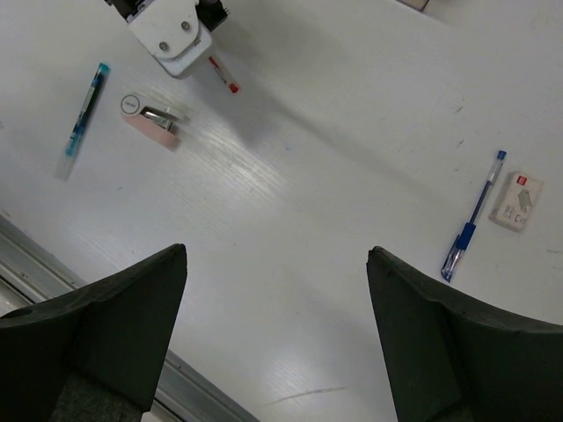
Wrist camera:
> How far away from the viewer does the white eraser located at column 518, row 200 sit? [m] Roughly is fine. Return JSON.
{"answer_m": 0.35}
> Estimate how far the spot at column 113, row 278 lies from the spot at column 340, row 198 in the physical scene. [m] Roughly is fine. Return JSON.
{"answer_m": 0.29}
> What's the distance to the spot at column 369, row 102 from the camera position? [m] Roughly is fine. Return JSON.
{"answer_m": 0.38}
